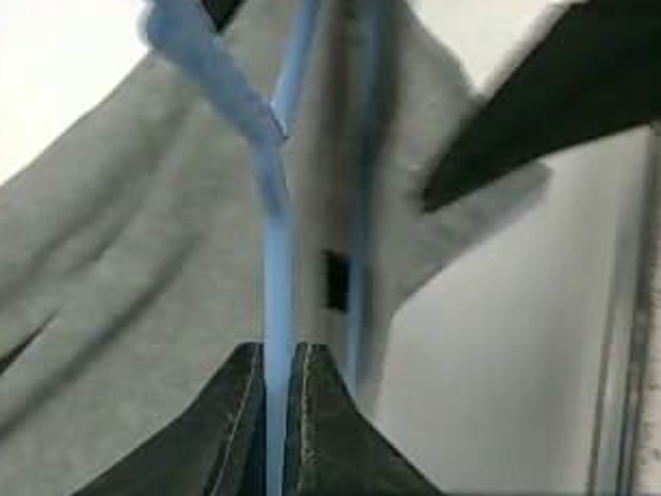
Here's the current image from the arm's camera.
Query: In terms of distance to the camera, which is greater: the spot at <20, 293> or the spot at <462, 40>?
Result: The spot at <462, 40>.
Query: How far is the spot at <57, 267> from where the picture was taken (inches)?
Result: 13.6 inches.
Query: Guess how far the spot at <57, 403> is from the lens. [inches]
Result: 13.6 inches.
